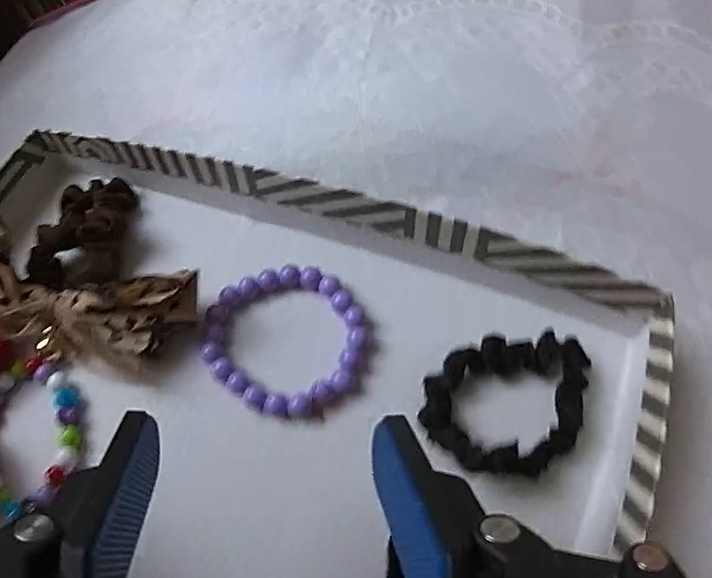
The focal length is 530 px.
The spot at pixel x=631, y=356 has a depth from the camera of 20cm.
By my estimate, the spot at pixel x=605, y=287 is 19cm from the camera.
The spot at pixel x=230, y=40 lies at roughly 28cm from the camera.
From the viewpoint of this photo, the spot at pixel x=627, y=272 is 22cm away.
From the viewpoint of this photo, the spot at pixel x=624, y=460 is 17cm away.
From the lens, the spot at pixel x=708, y=181 is about 22cm away.
Relative to the camera, the spot at pixel x=242, y=206 sits at a depth of 24cm.
In the real scene, the spot at pixel x=230, y=40 and the spot at pixel x=627, y=272 are separated by 24cm, point to point.
